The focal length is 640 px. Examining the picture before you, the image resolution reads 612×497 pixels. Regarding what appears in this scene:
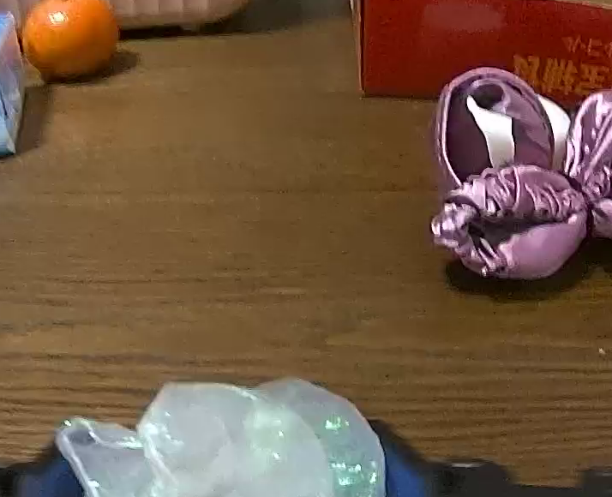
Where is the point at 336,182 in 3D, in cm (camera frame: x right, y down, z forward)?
(1.4, -3.0, 29.3)

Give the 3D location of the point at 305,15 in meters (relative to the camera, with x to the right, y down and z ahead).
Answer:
(0.003, -0.191, 0.505)

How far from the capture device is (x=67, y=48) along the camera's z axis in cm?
37.7

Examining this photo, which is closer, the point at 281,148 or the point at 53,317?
the point at 53,317

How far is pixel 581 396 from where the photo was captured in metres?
0.194

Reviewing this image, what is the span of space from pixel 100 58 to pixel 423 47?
208 millimetres

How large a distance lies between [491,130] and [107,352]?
16.1 centimetres

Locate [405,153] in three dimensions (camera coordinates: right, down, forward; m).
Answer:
(0.050, -0.047, 0.317)

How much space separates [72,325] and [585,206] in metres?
0.193

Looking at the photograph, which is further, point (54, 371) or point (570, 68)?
point (570, 68)

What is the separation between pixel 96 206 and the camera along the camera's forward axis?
27.5 centimetres

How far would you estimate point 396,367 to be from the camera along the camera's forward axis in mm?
203

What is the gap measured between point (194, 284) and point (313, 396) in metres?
0.114

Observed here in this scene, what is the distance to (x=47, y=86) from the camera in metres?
0.392

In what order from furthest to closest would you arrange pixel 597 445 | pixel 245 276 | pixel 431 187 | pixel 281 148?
1. pixel 281 148
2. pixel 431 187
3. pixel 245 276
4. pixel 597 445

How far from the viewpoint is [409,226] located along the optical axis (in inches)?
10.48

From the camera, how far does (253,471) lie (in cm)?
11.0

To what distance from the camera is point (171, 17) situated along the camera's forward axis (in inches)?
17.80

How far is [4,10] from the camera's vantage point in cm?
42.9

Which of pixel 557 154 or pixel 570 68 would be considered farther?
pixel 570 68

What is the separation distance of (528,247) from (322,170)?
11.4 centimetres

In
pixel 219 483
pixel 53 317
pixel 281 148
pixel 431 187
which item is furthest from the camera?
pixel 281 148

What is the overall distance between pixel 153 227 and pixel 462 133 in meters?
0.131
